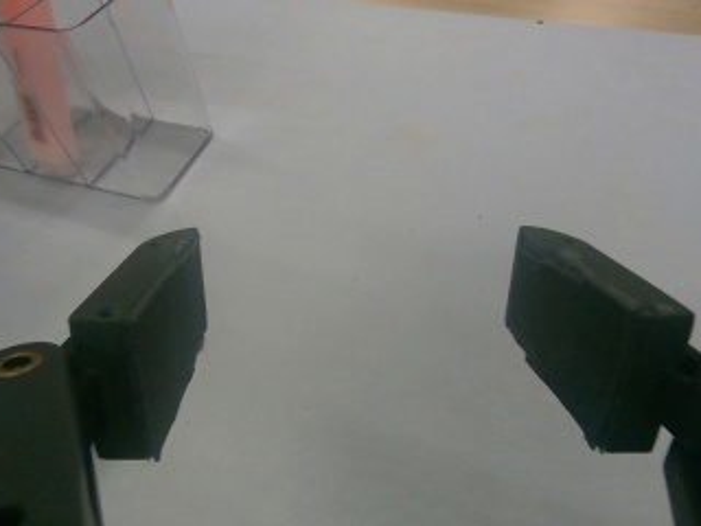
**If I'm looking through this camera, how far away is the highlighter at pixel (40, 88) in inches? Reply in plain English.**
7.3 inches.

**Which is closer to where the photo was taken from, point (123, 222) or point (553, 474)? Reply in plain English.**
Closer: point (553, 474)

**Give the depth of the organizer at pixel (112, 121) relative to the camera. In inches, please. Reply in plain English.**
It's about 7.6 inches away.

